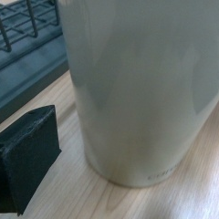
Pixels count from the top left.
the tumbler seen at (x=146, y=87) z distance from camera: 7.3 centimeters
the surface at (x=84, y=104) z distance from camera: 9.9 centimeters
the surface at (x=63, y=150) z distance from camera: 15.3 centimeters
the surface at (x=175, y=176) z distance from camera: 13.8 centimeters
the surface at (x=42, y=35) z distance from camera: 21.3 centimeters
